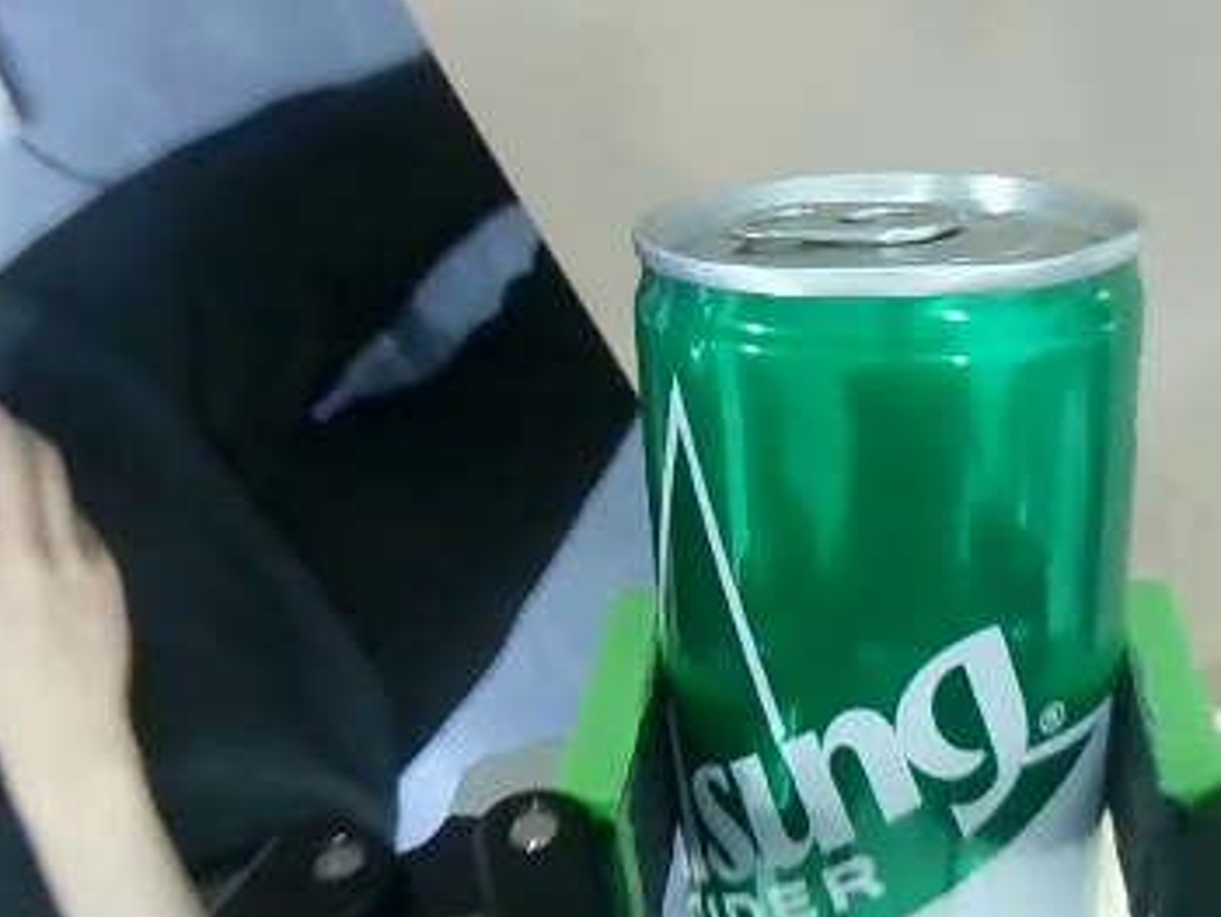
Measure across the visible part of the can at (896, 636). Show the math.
Real size ≈ 4.6 cm
Endpoints: (661, 636), (1121, 636)
Apparent size = 1121 − 661 = 460 px
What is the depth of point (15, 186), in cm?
168.6
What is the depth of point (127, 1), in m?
1.532
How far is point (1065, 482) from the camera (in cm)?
11.2
